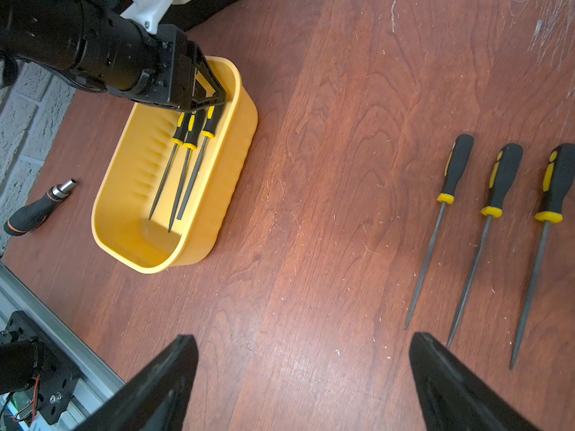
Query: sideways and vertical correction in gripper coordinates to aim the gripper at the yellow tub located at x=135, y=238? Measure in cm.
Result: left by 23 centimetres, then down by 9 centimetres
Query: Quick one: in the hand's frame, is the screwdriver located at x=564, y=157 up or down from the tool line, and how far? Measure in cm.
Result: up by 4 centimetres
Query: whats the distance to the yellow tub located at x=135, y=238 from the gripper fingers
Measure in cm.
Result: 33 centimetres
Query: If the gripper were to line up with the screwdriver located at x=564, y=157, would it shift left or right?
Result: right
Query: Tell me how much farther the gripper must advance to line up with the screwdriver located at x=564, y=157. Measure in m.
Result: 0.13 metres
